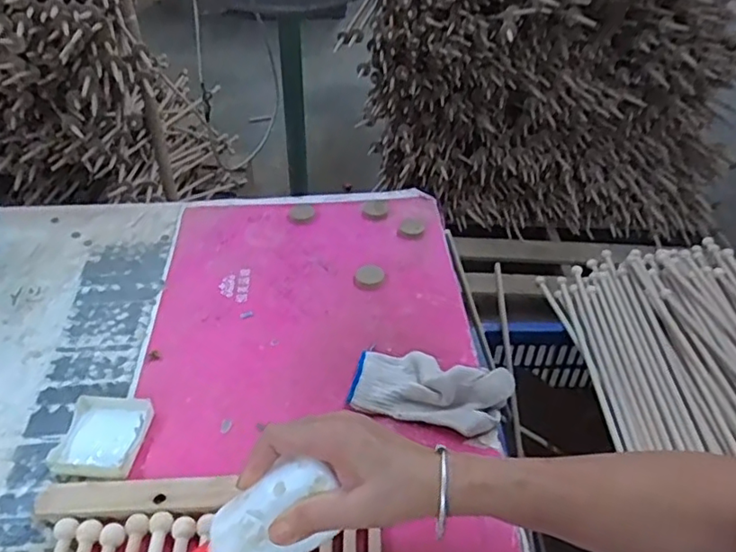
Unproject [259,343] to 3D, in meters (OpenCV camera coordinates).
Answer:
(-0.117, 0.073, 0.646)

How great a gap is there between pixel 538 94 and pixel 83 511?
132.8 centimetres

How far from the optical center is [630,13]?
1359 millimetres

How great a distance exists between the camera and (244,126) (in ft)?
7.471

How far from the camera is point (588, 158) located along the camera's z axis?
5.166 feet

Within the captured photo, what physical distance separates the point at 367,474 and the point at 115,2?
1.138m

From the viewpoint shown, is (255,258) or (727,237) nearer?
(255,258)

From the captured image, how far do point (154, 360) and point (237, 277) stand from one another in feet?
0.488

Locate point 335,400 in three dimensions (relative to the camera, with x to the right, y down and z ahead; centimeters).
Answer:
(-3.2, 12.3, 59.0)

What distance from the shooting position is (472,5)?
1361mm

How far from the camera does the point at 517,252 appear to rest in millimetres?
1632

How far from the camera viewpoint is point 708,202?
1.665 meters

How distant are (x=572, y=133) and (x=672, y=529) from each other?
1.321m

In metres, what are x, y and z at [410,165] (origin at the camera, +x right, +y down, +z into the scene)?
(0.112, -0.290, 1.573)

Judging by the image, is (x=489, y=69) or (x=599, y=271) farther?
(x=489, y=69)

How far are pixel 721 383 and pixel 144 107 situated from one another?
1.331 m

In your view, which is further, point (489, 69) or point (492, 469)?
point (489, 69)

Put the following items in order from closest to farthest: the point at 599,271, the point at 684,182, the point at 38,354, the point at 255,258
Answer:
the point at 38,354 < the point at 255,258 < the point at 599,271 < the point at 684,182

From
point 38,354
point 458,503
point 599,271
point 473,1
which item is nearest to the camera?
point 458,503

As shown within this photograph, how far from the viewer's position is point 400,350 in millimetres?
645

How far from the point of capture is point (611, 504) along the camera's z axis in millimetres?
391

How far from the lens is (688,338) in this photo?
91.0cm

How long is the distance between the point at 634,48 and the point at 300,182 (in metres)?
0.871
